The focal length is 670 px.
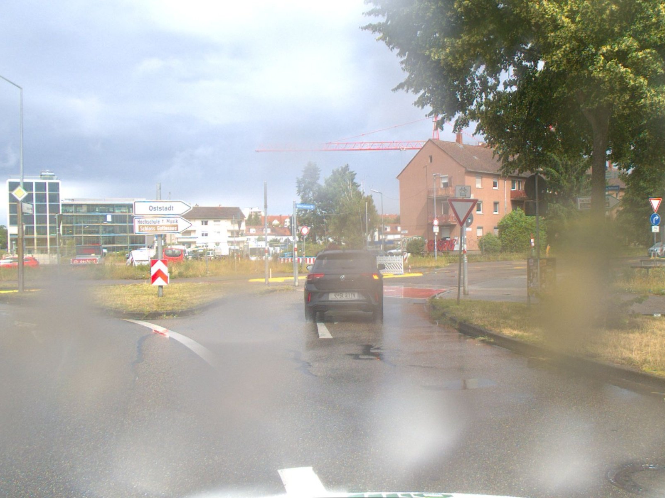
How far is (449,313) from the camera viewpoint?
49.0 feet

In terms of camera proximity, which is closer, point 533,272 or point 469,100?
point 469,100

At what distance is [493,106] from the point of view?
14013 mm

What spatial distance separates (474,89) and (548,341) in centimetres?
642

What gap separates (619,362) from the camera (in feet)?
27.1

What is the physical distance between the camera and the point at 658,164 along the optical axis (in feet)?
47.4

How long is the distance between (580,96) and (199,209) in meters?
12.4

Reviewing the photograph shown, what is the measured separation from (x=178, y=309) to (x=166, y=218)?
15.8 ft

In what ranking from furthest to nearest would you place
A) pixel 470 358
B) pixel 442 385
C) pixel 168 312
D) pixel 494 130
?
pixel 168 312
pixel 494 130
pixel 470 358
pixel 442 385

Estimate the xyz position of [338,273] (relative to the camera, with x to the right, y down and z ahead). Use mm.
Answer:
(120, 505, 14337)

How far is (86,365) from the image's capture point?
20.0 metres

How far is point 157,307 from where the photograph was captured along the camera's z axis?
1736cm

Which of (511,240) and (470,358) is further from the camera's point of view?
(511,240)

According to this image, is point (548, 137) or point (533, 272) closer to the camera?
point (548, 137)

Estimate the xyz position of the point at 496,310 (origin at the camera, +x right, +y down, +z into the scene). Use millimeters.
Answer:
(3875, 1380, 15717)

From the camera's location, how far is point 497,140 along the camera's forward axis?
16.0 meters

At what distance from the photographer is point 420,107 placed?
14.3 meters

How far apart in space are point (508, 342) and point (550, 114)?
6252 millimetres

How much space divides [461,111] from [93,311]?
11.5m

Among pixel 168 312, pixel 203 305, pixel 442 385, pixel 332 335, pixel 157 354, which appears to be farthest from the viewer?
pixel 203 305

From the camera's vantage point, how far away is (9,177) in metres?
25.4

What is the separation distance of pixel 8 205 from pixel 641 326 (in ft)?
73.9

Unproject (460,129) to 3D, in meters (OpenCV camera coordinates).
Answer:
(2.90, -2.58, 15.07)
